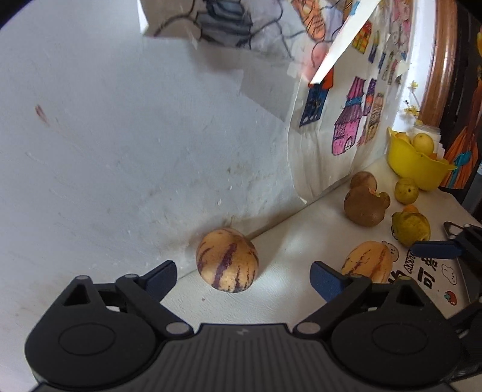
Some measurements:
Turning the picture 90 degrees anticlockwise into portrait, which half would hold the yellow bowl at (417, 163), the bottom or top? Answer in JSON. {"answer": "top"}
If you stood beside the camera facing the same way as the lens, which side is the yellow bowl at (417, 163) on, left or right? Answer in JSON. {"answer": "right"}
